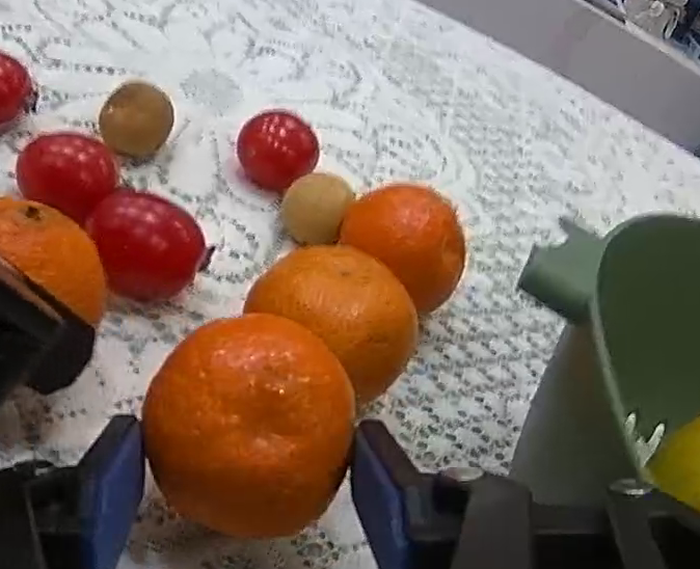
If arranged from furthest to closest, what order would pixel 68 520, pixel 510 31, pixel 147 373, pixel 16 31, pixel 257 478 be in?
pixel 510 31 → pixel 16 31 → pixel 147 373 → pixel 257 478 → pixel 68 520

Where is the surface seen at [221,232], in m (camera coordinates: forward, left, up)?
(0.261, 0.043, 0.018)

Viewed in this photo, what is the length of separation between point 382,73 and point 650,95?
1.305m

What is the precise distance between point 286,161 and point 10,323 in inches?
7.87

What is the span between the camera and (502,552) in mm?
84

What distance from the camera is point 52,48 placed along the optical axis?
12.01 inches

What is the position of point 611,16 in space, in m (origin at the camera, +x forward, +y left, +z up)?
(1.502, -0.560, 0.550)

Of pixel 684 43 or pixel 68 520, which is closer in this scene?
pixel 68 520

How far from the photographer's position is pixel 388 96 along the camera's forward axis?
405mm

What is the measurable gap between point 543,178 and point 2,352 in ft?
1.179

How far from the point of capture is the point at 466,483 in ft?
0.356

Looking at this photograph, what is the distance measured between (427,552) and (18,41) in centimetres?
28.5

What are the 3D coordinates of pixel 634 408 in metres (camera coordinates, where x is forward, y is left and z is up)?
(0.251, -0.097, -0.042)

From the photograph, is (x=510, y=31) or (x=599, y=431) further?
(x=510, y=31)

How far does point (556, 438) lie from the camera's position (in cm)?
16.1

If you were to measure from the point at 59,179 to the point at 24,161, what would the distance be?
0.047ft

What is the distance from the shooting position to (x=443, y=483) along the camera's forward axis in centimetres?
11.1

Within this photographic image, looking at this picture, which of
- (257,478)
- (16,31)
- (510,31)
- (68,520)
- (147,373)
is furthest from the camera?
(510,31)

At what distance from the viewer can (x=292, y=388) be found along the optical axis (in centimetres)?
14.4

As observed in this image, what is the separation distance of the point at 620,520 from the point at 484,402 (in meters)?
0.167

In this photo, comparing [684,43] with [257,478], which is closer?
[257,478]

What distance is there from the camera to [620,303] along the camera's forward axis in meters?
0.213

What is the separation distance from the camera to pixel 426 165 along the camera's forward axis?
36.2cm
